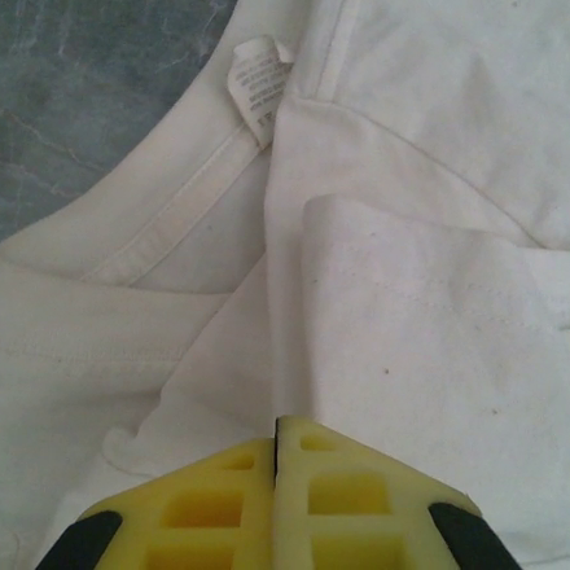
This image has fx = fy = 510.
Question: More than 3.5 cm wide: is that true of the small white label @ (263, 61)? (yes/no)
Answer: no

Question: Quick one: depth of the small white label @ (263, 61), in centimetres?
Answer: approx. 16 cm

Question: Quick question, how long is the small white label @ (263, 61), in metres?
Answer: approx. 0.03 m

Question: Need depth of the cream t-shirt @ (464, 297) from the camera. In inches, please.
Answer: approx. 6 in

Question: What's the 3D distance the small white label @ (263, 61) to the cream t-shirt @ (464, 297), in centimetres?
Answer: approx. 10 cm

